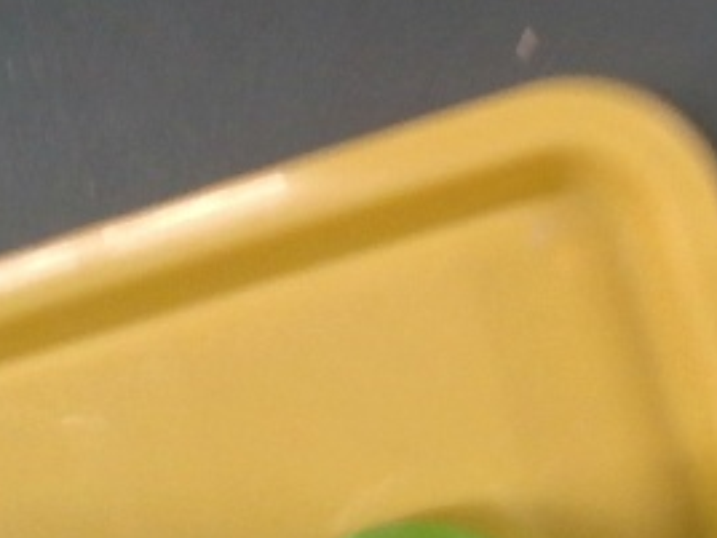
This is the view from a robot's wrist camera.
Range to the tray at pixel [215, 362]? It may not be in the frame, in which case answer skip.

27 centimeters

